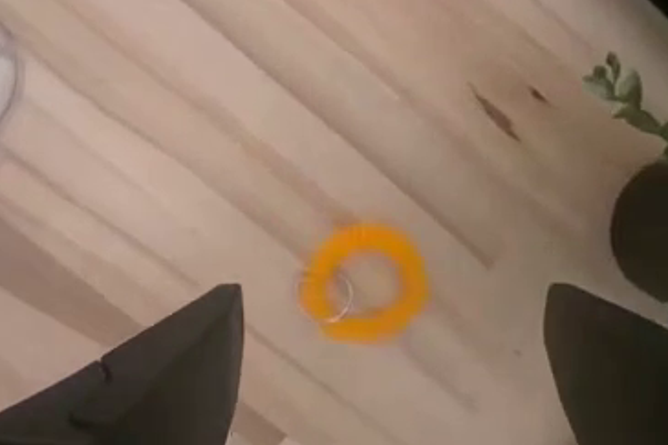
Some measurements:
1. How far must I push the gripper forward so the fingertips line up with the orange spring keychain located at (363, 282), in mm?
136
2. pointing line of jaws within 41 mm of the orange spring keychain located at (363, 282)
No
